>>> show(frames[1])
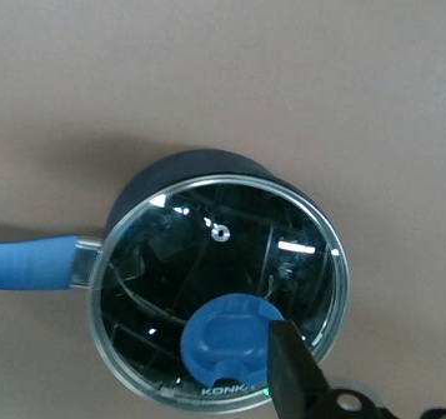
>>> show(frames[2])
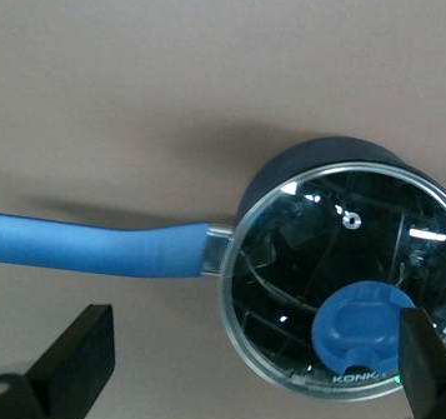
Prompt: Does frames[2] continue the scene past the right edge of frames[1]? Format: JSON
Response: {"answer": "no"}

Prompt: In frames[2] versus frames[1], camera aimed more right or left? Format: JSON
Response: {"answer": "left"}

